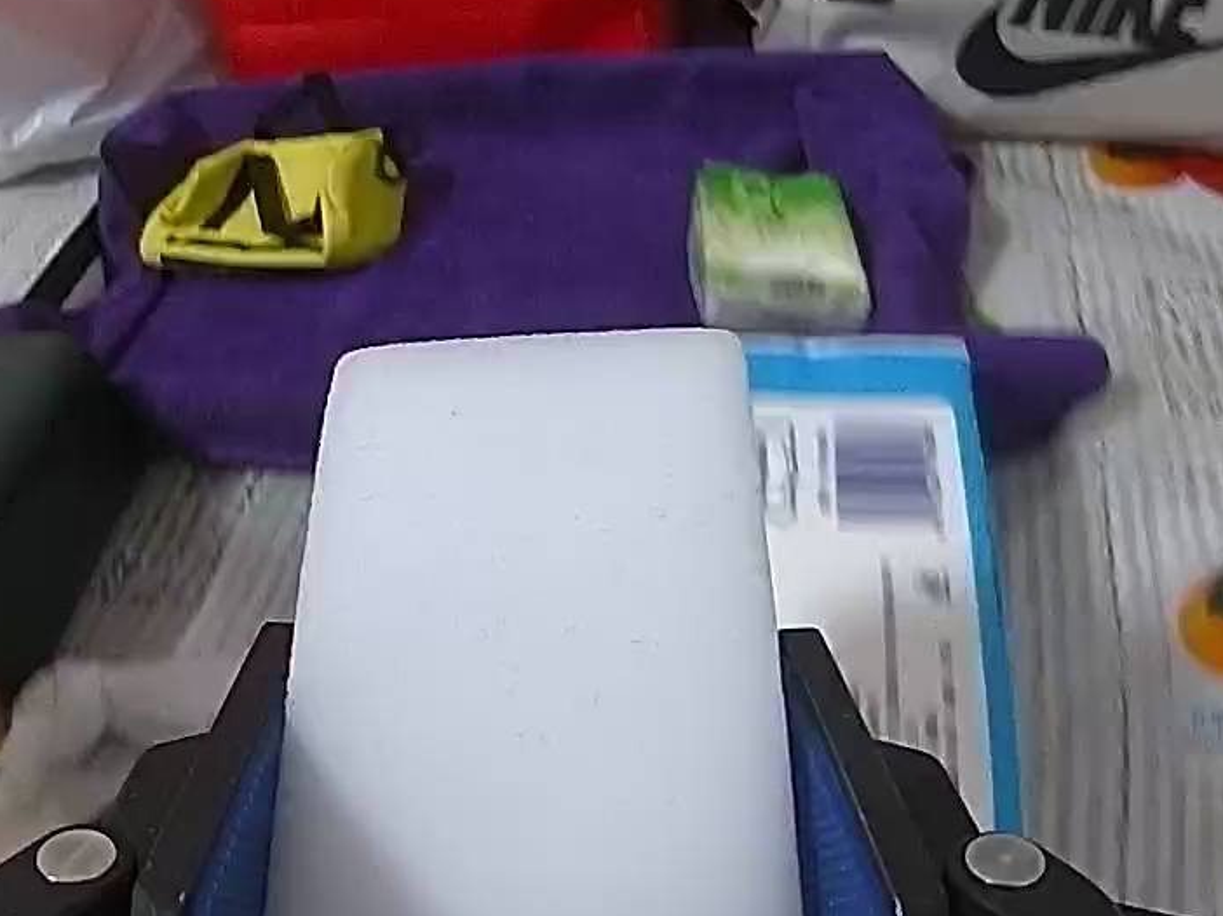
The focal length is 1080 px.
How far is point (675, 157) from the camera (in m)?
0.444
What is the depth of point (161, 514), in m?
0.347
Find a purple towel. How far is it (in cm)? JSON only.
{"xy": [574, 223], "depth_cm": 42.1}
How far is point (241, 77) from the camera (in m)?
0.543
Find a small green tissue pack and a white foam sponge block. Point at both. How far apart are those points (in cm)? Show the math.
Small green tissue pack: at (774, 241), depth ~ 35.2 cm
White foam sponge block: at (539, 693), depth ~ 10.2 cm
Difference across the image ~ 11.0 cm
Depth difference = 35.2 - 10.2 = 25.0 cm
Total distance = sqrt(difference across the image**2 + depth difference**2) = sqrt(11.0**2 + 25.0**2) = 27.3 cm
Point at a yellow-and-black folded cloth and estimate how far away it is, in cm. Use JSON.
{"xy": [277, 206], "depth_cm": 43.8}
